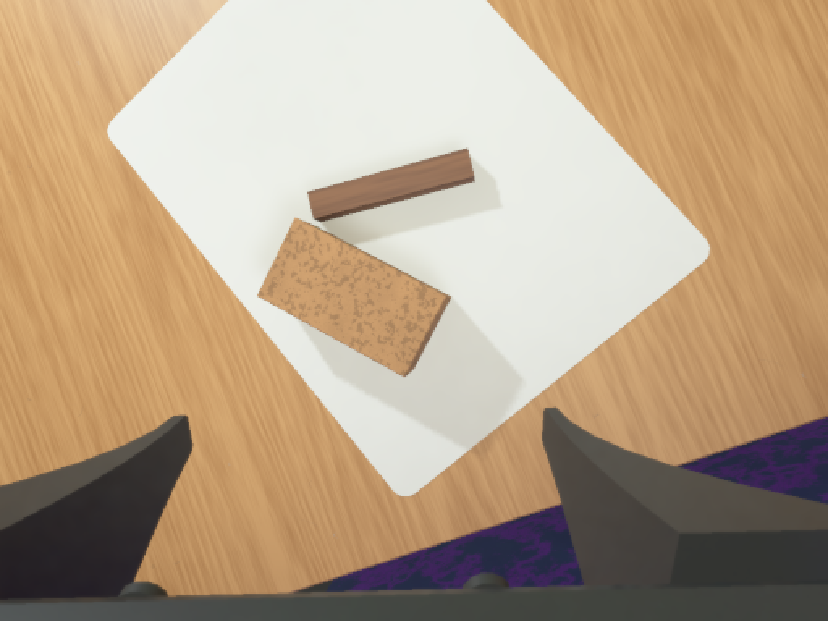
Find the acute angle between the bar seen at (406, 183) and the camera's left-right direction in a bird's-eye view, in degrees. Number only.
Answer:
13
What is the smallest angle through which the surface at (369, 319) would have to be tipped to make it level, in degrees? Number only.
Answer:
0
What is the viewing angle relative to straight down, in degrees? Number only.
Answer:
9
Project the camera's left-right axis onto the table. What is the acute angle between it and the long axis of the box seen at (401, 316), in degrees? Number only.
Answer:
28
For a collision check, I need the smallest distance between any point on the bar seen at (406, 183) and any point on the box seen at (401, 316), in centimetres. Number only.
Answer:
0.4
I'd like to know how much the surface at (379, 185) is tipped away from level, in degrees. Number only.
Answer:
0
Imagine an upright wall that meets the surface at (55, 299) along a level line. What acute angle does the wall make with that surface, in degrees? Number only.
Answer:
90
